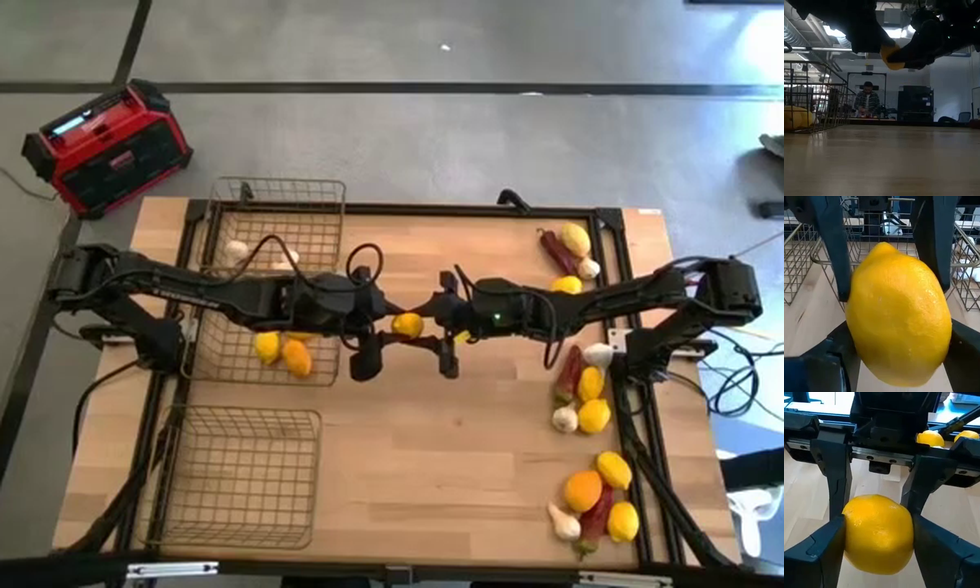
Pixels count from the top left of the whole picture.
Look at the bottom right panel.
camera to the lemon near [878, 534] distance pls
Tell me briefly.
Approximately 9.2 centimetres.
